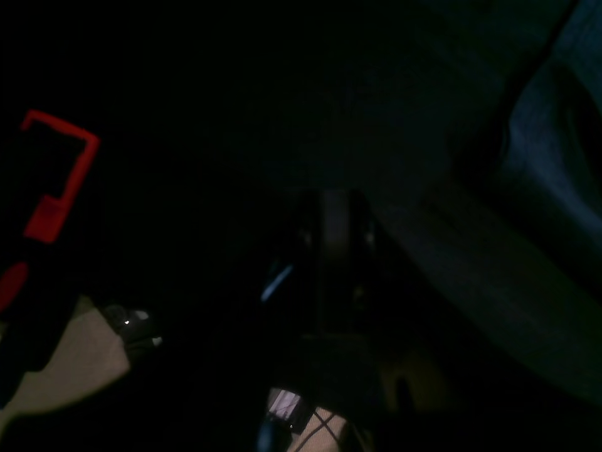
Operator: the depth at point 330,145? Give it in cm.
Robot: 19.9
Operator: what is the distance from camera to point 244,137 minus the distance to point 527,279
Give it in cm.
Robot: -3.9
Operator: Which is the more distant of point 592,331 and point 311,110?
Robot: point 592,331
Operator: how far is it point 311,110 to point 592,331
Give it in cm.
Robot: 27.0
